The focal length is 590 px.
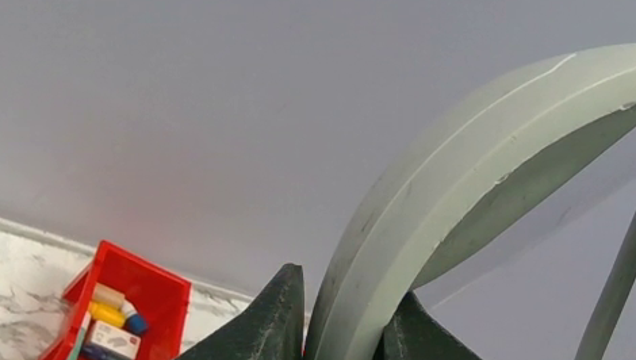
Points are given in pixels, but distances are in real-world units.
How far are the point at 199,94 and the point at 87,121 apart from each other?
4.68 inches

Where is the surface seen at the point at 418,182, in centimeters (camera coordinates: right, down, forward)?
(1.8, 0.0, 10.5)

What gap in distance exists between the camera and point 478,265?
0.988 meters

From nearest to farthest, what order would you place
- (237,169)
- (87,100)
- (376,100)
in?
(87,100)
(376,100)
(237,169)

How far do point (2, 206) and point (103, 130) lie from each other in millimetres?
170

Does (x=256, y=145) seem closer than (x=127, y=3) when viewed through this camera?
No

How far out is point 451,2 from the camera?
1.865 feet

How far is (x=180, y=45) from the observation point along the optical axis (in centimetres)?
57.3

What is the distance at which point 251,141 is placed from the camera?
0.678m

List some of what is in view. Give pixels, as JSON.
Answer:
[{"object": "clamped band", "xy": [428, 211]}]

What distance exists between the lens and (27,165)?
0.661 m

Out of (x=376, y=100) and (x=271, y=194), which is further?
(x=271, y=194)

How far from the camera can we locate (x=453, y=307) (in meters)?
1.034

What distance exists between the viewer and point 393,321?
10.1cm

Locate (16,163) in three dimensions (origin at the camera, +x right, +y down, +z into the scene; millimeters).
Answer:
(-320, -17, 655)

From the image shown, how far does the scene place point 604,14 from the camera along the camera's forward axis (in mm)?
603

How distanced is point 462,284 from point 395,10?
1.992ft

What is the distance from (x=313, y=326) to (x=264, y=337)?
0.81 inches
